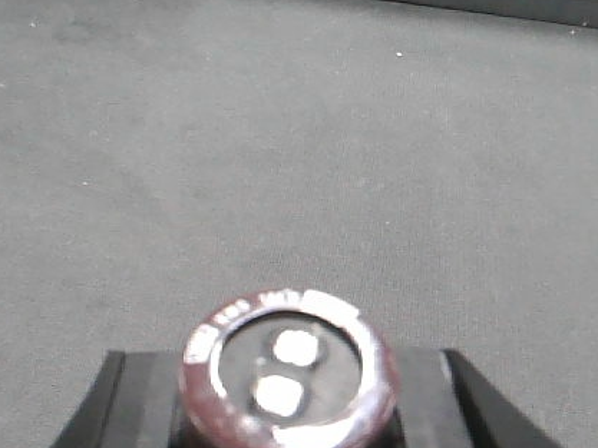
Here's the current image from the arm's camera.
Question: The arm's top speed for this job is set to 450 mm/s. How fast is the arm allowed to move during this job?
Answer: The arm may move at up to 450 mm/s.

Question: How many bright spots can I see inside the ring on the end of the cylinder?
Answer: There are two bright spots inside the ring.

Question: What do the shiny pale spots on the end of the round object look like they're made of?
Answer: They look like they're made of metal.

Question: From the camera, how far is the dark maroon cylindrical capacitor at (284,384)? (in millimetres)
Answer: About 99 mm.

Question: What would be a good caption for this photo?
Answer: A dark maroon cylinder held above a plain grey surface.

